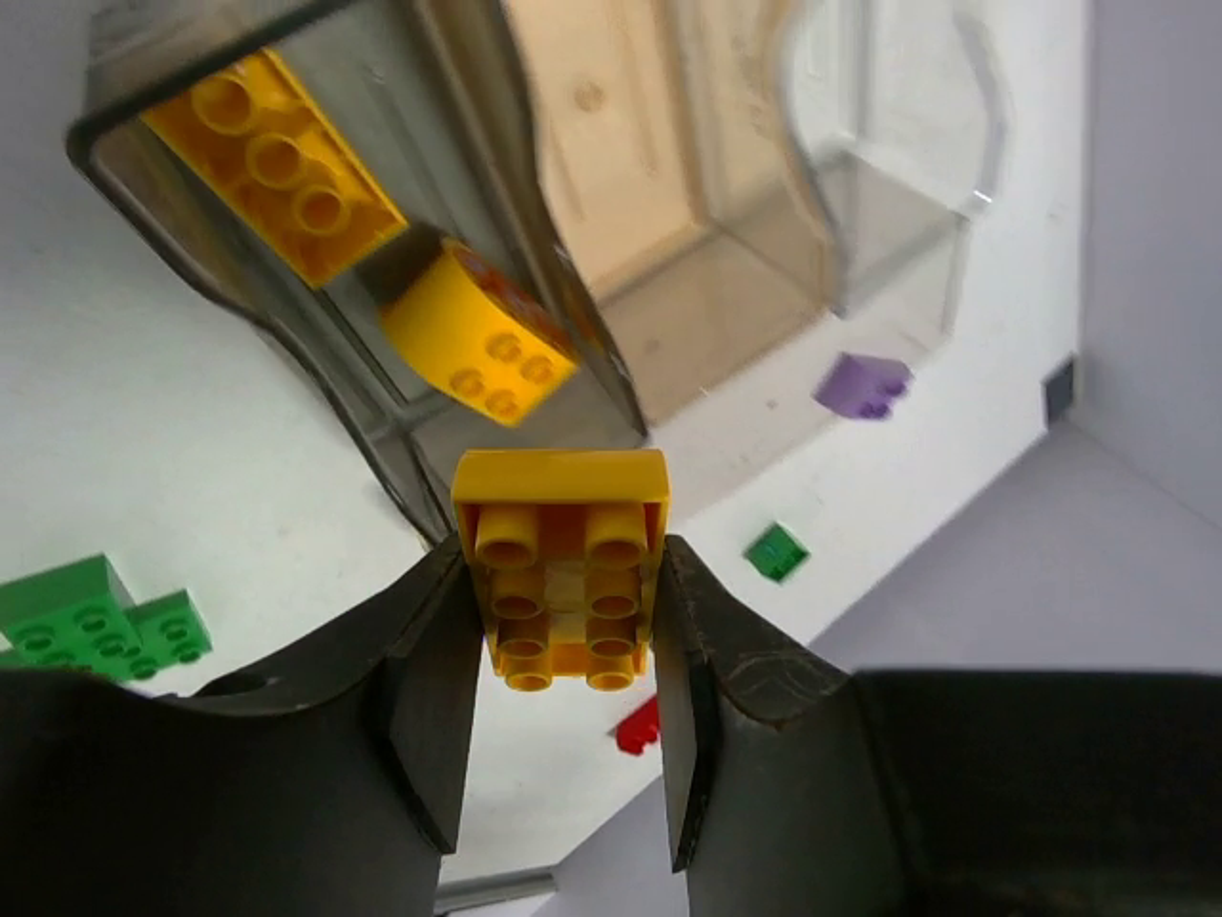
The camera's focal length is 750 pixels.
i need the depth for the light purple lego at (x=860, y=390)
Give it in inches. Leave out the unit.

16.5

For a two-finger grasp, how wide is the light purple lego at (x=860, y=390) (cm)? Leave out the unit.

3.5

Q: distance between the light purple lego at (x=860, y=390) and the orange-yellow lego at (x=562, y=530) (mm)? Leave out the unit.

335

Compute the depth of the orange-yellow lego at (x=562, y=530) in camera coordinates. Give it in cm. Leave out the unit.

12.6

